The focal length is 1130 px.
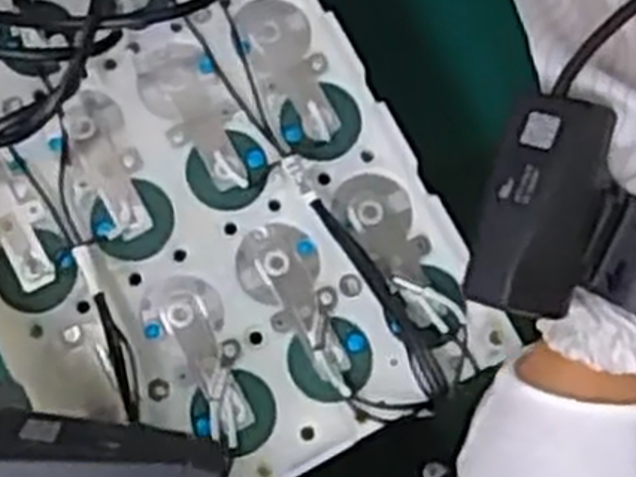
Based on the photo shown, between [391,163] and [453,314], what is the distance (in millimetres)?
66

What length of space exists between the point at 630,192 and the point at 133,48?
0.680 feet

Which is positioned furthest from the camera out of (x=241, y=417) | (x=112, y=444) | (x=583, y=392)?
(x=241, y=417)

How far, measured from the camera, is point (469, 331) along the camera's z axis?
441 millimetres

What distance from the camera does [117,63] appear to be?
45.8 centimetres

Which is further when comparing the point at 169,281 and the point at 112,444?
the point at 169,281

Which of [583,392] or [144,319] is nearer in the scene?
[583,392]

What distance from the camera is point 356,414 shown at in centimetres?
44.0

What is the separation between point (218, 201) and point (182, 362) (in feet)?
0.213

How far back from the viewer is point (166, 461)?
32.7 cm

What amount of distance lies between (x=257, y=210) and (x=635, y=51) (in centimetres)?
16.2

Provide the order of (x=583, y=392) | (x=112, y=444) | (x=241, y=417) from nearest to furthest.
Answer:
1. (x=112, y=444)
2. (x=583, y=392)
3. (x=241, y=417)

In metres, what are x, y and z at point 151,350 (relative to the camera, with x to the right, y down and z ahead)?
(-0.065, 0.043, 0.439)

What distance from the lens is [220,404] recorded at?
0.436 metres

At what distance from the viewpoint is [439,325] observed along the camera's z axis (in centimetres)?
44.2

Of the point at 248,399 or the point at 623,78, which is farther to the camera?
the point at 248,399

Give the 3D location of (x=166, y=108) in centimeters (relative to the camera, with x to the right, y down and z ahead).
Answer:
(-6.1, -5.3, 45.4)

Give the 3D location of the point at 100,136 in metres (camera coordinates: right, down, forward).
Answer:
(-0.087, -0.041, 0.451)

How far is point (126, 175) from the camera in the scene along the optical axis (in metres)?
0.448

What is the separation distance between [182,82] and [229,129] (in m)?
0.028

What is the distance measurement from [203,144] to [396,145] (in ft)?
0.256

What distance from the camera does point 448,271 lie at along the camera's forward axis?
1.475 feet

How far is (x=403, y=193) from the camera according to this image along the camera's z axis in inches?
17.94
